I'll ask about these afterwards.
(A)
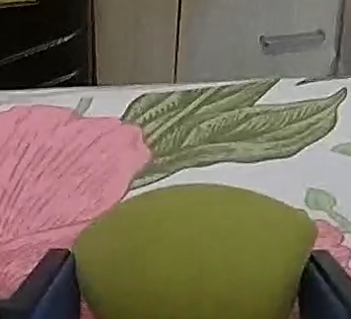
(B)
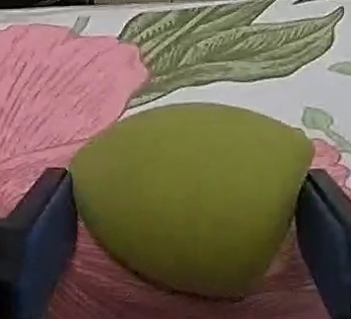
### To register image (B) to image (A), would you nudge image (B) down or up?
down

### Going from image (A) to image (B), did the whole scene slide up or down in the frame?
up

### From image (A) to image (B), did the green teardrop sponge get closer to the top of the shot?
yes

